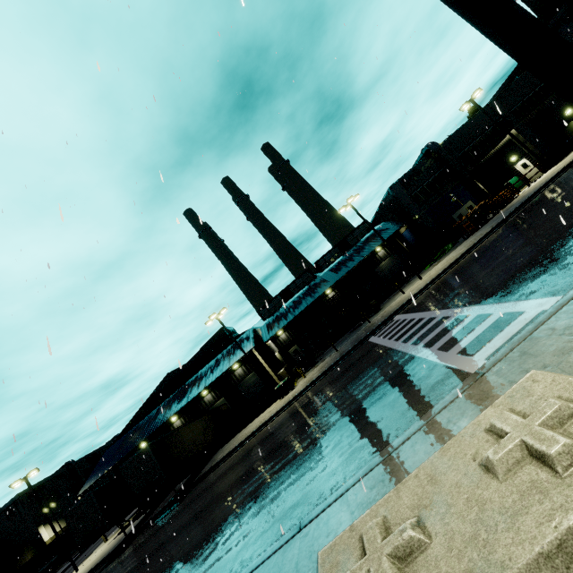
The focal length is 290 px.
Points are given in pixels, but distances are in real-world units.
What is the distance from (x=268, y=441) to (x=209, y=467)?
9.04 meters

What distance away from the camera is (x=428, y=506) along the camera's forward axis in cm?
157

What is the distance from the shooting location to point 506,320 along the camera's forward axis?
25.8 ft

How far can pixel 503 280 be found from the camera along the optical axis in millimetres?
10773

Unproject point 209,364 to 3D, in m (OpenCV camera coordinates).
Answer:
(-9.65, 9.76, 35.69)

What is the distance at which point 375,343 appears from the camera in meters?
18.0

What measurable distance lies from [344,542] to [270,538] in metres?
7.03

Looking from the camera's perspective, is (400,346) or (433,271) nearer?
(400,346)

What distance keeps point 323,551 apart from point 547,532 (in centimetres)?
134

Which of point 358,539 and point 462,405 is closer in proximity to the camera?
point 358,539

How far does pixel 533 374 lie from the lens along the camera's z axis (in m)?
1.85

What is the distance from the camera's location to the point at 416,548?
139 centimetres

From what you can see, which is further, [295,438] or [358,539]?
[295,438]

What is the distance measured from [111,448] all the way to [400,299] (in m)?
38.0

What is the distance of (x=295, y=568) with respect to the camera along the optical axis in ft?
16.5

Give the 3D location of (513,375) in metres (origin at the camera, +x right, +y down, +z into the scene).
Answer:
(4.12, 1.62, 5.20)

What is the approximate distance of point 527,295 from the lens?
8211mm

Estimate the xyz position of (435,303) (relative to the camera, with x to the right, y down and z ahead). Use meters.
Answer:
(8.02, 0.94, 15.41)

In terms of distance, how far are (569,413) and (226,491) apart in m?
15.9

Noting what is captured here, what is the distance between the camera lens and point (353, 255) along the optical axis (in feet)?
130

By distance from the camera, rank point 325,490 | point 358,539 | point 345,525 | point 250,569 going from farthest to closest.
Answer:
point 325,490 → point 250,569 → point 345,525 → point 358,539

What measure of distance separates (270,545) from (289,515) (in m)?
1.30

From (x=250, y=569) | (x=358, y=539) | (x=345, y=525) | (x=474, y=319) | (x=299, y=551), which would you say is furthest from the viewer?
(x=474, y=319)
